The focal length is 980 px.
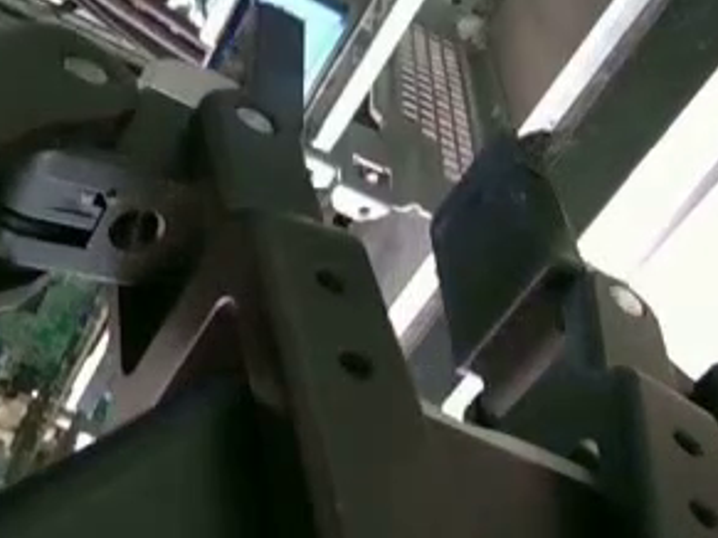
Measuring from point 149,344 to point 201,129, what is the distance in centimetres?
2.5

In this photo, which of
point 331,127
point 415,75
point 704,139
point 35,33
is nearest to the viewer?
point 35,33

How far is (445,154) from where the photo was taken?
0.969 ft

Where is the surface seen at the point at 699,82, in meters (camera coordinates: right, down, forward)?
(0.076, -0.042, 0.219)

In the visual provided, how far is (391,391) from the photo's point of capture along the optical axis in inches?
3.18

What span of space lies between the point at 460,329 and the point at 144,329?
0.149 ft

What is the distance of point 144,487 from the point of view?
70 millimetres

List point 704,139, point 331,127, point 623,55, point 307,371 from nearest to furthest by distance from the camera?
point 307,371
point 623,55
point 331,127
point 704,139

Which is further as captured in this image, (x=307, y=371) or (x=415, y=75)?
(x=415, y=75)

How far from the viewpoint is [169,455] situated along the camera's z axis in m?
0.074

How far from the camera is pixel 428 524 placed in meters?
0.071

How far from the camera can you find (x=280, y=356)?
0.080 m

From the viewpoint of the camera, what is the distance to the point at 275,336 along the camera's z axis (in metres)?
0.082

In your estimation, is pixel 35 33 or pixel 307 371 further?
pixel 35 33

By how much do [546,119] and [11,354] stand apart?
33.5cm

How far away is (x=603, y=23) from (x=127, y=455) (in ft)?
0.578

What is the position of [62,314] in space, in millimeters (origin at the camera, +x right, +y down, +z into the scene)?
(-141, 21, 462)

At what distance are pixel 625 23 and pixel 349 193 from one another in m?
0.080

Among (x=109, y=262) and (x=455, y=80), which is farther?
(x=455, y=80)

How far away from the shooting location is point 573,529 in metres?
0.088

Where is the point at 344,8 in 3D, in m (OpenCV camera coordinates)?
(-0.004, -0.062, 0.229)

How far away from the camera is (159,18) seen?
0.990 feet
